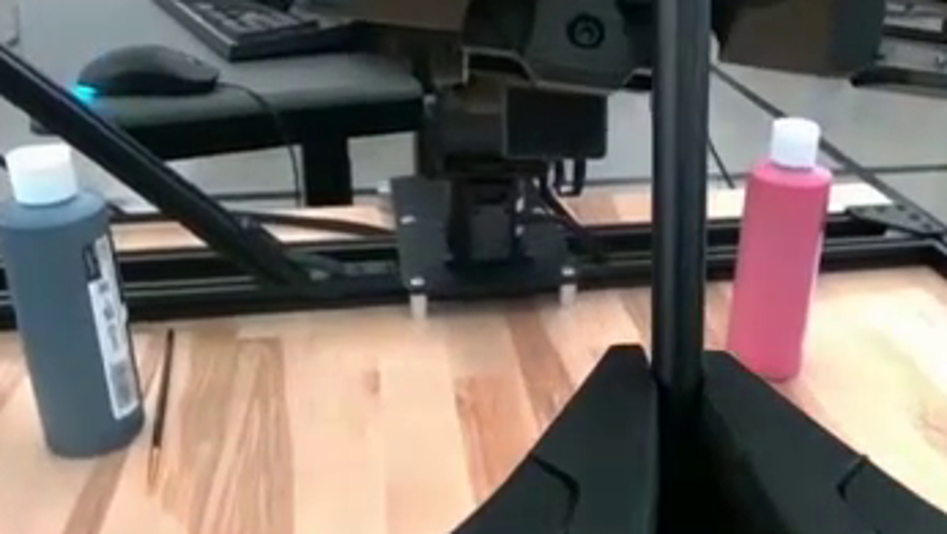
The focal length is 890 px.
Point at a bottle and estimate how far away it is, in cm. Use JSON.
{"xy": [53, 220], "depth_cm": 42.0}
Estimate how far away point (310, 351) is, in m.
0.577
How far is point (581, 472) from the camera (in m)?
0.072
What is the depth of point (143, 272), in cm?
63.2
